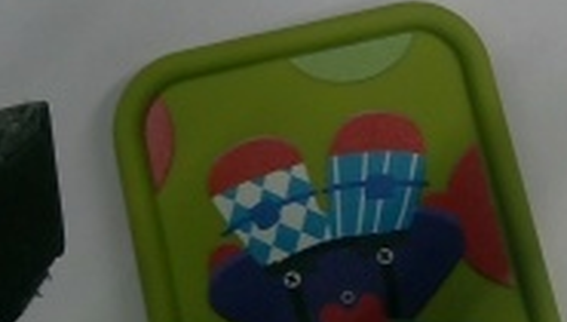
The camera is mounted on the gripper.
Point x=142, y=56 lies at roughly 14.6 centimeters from the camera.
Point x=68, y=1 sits 14.7 centimeters from the camera.
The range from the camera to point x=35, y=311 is 14.6 centimeters.
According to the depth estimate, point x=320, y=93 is 13.4 centimeters from the camera.
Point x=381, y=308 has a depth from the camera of 13.1 centimeters.
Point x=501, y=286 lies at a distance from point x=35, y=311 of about 9.5 centimeters.
